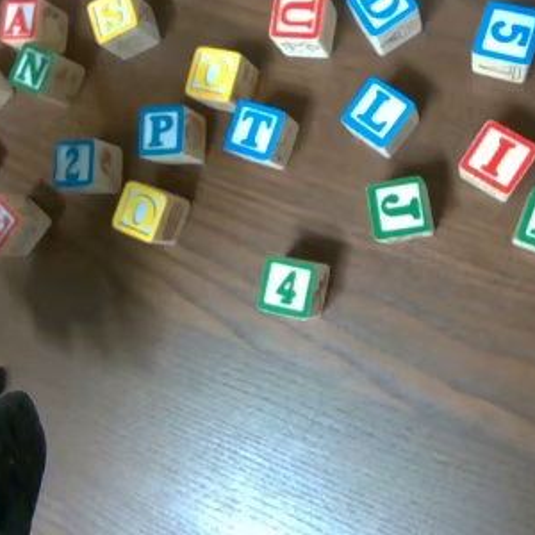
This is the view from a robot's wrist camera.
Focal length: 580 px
(1) Which way would a fan aimed from the red-edged block seen at [494, 163] at the yellow letter block seen at [150, 214] push the air, left or right as seen by the camera?
Solution: Left
(2) Which way, right or left in the camera view, would the yellow letter block seen at [150, 214] need to slide to close the horizontal gap with the red-edged block seen at [494, 163]?
Solution: Right
